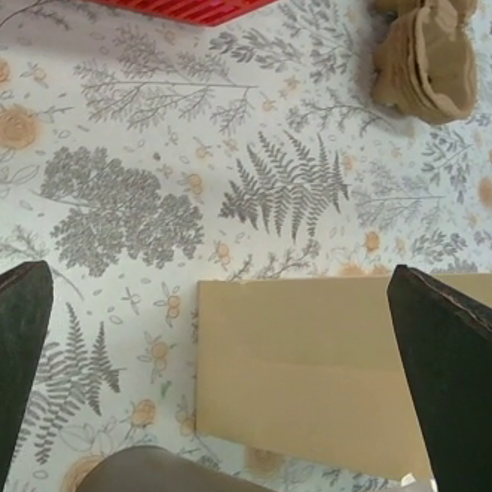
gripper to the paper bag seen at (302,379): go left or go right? right
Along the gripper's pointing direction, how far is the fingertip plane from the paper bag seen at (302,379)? ~6.5 centimeters
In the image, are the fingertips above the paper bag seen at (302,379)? yes
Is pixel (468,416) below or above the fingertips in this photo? below
